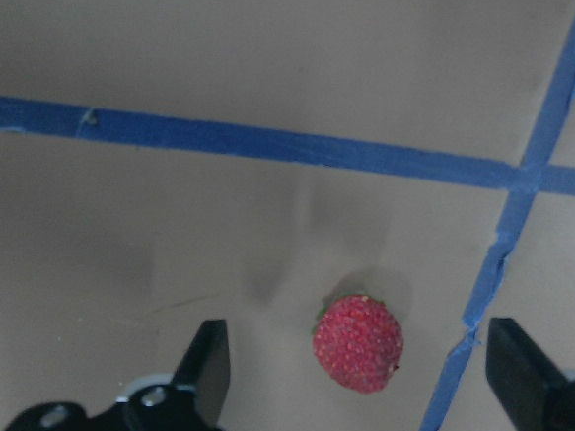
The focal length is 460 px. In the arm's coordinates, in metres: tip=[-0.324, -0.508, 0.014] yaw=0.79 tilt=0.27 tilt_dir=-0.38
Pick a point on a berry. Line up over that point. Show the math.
Berry: pixel (358, 342)
Where the gripper would land: (356, 335)
Offset right in the image ~ -0.001 m
Offset up in the image ~ 0.005 m
Image right, in the arm's axes = (cos(yaw), sin(yaw)) = (cos(0.79), sin(0.79)) = (0.704, 0.710)
Image up, in the arm's axes = (-sin(yaw), cos(yaw)) = (-0.710, 0.704)
Move = offset right * image right + offset up * image up = -0.001 * (0.704, 0.710) + 0.005 * (-0.710, 0.704) = (-0.004, 0.003) m
New position = tip + move = (-0.324, -0.508) + (-0.004, 0.003) = (-0.328, -0.505) m
Length of the move = sqrt((-0.004)**2 + 0.003**2) = 0.005 m
Already lined up (within 0.02 m)? 0.005 < 0.02, so yes
